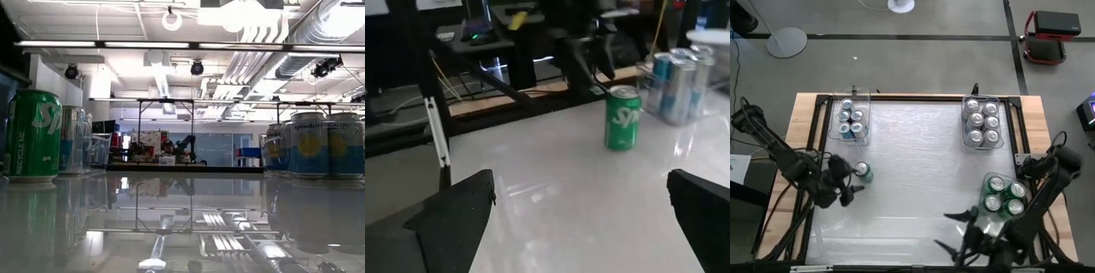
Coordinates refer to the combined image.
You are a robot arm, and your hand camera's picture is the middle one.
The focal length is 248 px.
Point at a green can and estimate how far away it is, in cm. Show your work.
Location: (621, 116)
Edge pixels: (621, 149), (624, 85)
Apparent size = √((624 − 621)² + (149 − 85)²) = 64 px
Actual size ≈ 12.6 cm
Depth = focal length × actual size ÷ apparent size = 248 × 12.6 ÷ 64 = 48.8 cm
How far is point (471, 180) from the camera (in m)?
0.09
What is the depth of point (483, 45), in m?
1.06
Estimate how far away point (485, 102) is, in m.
0.72
